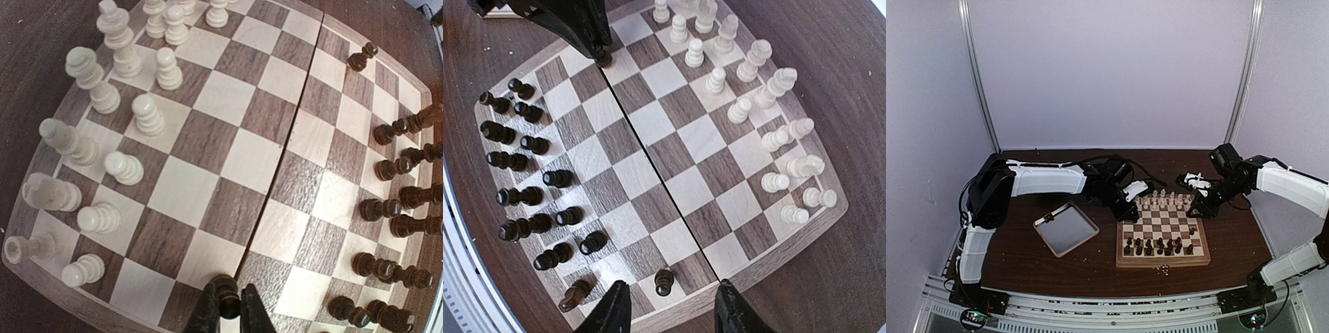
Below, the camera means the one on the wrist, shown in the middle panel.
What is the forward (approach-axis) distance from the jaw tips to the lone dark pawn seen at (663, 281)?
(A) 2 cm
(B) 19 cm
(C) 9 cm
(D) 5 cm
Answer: (D)
